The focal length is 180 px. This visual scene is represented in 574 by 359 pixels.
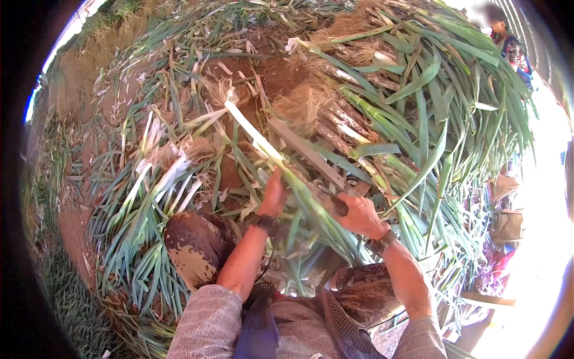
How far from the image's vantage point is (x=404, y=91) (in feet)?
1.356

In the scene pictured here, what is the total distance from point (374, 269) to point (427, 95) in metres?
0.559

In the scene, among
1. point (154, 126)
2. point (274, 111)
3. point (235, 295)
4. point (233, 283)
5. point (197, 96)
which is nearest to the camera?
point (235, 295)

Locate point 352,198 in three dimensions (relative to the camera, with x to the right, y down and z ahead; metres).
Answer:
(0.127, 0.039, 0.435)

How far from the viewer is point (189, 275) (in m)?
0.299

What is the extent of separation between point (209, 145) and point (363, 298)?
2.782ft

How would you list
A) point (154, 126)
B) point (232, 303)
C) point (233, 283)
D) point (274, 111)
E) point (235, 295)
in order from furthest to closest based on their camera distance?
point (154, 126), point (274, 111), point (233, 283), point (235, 295), point (232, 303)

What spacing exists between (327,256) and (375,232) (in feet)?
1.669

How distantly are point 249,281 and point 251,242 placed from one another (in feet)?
0.311

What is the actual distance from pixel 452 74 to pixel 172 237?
0.816 metres

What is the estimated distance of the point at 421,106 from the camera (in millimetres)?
396

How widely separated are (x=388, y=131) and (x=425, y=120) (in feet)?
0.410

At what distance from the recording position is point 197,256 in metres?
0.304

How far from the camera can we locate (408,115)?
0.517 metres

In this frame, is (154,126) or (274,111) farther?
(154,126)

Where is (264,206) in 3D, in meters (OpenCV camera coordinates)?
(-0.093, 0.062, 0.473)

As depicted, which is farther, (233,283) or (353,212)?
(353,212)

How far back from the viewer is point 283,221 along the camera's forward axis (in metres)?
0.804

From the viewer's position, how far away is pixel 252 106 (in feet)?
2.924

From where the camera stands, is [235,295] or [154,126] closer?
[235,295]

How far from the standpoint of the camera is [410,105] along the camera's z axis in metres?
0.513

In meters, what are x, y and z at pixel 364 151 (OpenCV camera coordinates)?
(0.183, -0.088, 0.496)

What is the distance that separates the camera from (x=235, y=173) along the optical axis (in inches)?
33.47
